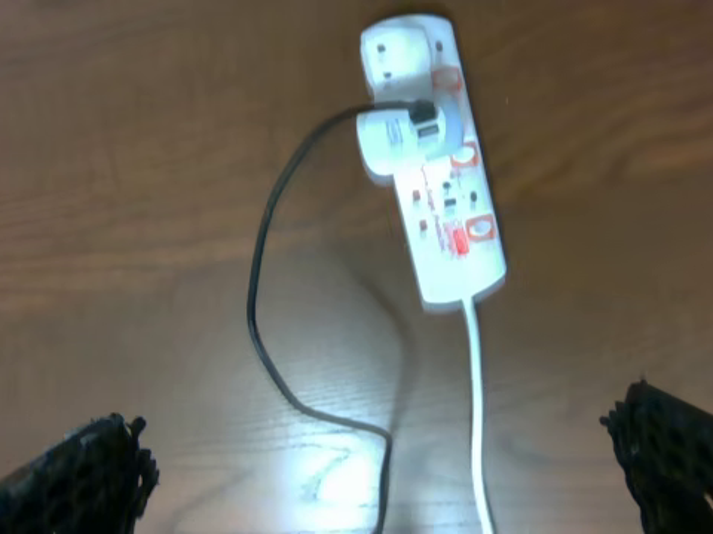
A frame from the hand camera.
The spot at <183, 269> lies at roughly 40 centimeters from the camera.
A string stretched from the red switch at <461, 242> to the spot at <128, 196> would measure 27 centimeters.
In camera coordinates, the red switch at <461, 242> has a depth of 35 centimeters.
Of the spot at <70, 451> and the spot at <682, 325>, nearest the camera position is the spot at <70, 451>.
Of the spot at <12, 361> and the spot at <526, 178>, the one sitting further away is the spot at <12, 361>.
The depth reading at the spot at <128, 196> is 40 centimeters.
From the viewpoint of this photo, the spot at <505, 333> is 38 centimeters away.
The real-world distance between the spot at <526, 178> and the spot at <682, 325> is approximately 16 centimeters.
